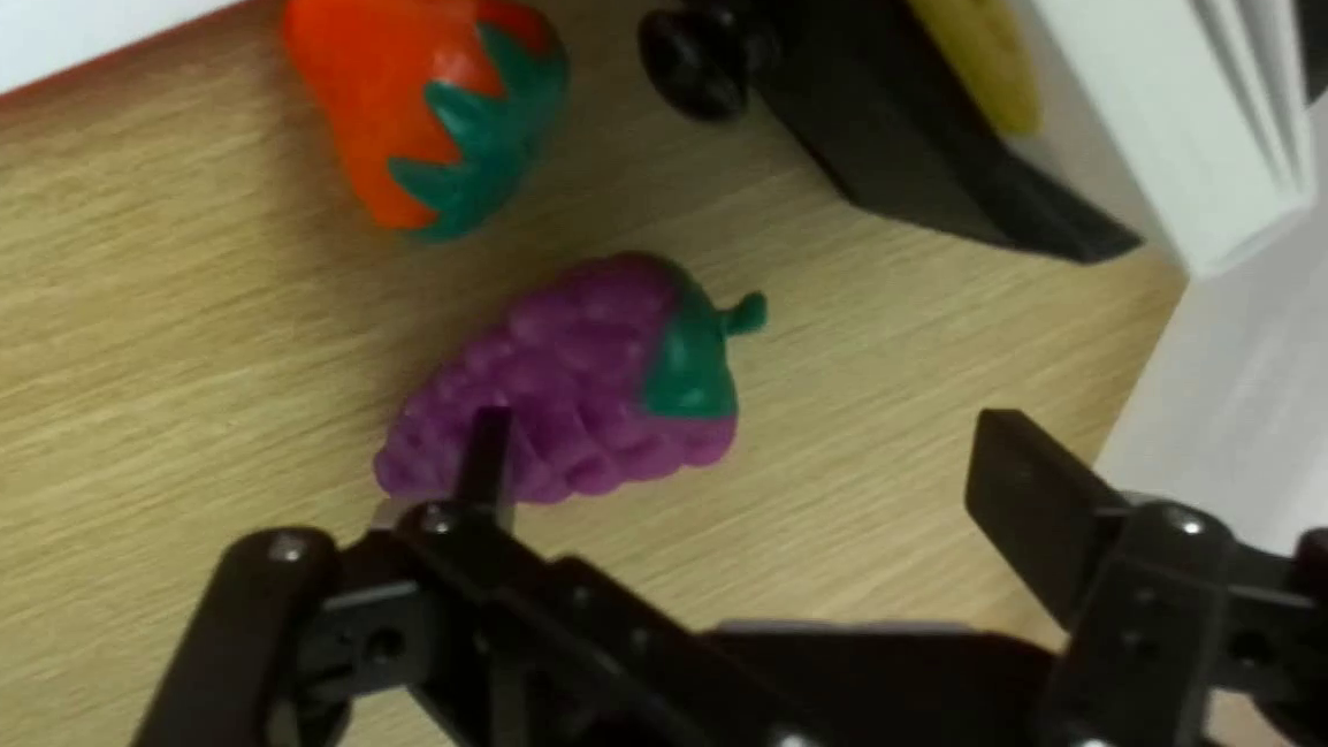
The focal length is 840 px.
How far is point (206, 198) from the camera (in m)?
0.164
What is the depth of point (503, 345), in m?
0.167
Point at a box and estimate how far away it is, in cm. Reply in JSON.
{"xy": [855, 115], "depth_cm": 14.2}
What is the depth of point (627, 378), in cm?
16.0
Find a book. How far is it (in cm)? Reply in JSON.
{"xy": [1134, 69], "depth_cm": 7.7}
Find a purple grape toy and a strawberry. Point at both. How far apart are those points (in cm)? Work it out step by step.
Purple grape toy: at (569, 378), depth ≈ 16.2 cm
Strawberry: at (373, 91), depth ≈ 13.3 cm
Difference in the image plane ≈ 5.5 cm
Depth difference = 16.2 − 13.3 = 2.9 cm
Distance = √(difference in the image plane² + depth difference²) = √(5.5² + 2.9²) = 6.2 cm
